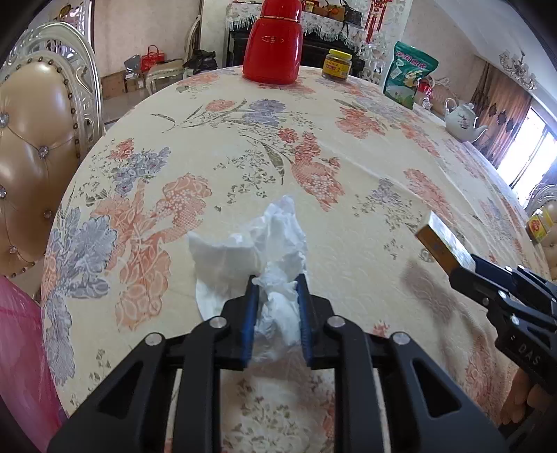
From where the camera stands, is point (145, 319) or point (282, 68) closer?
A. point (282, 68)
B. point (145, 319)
B. point (145, 319)
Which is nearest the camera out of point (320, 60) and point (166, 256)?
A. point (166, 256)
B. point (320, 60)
A. point (166, 256)
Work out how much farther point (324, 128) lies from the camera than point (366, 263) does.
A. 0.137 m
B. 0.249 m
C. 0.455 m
A. 0.137 m
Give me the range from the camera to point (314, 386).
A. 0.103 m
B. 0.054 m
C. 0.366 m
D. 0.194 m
A. 0.103 m
